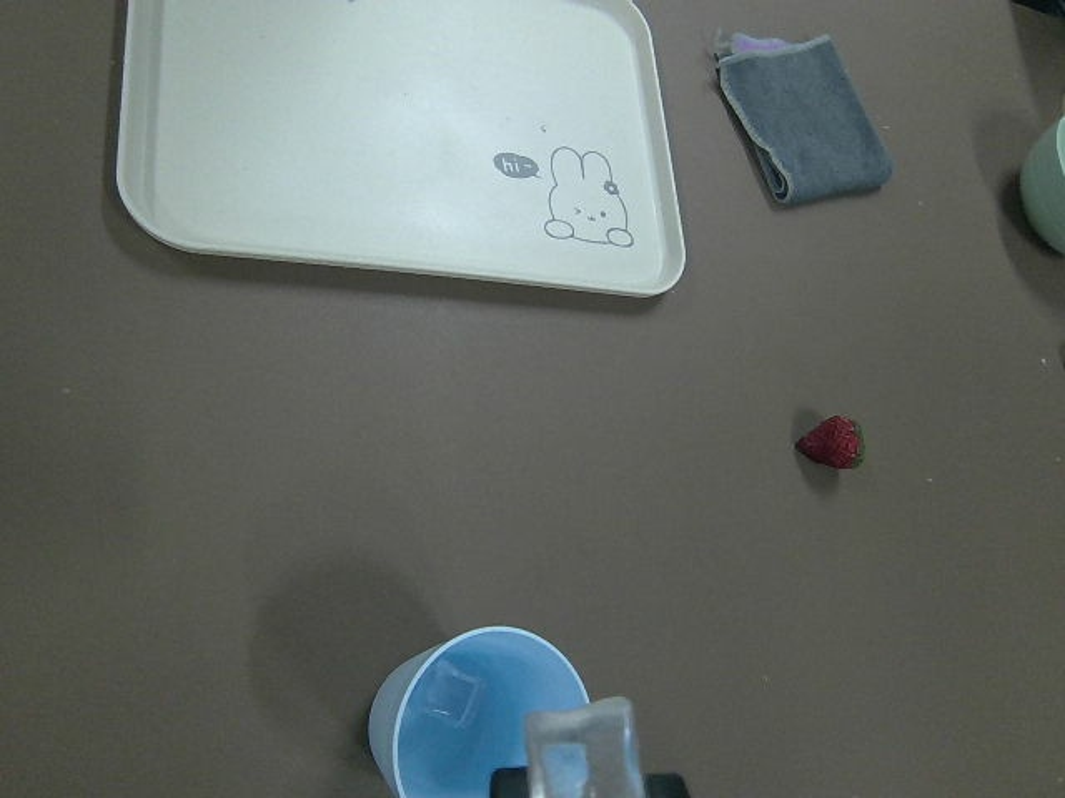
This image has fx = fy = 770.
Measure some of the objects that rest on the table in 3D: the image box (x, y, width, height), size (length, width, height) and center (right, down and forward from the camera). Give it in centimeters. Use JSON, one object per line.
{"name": "red strawberry", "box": [795, 416, 70, 53], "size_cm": [3.1, 2.6, 2.8], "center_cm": [18.3, 2.9, 47.2]}

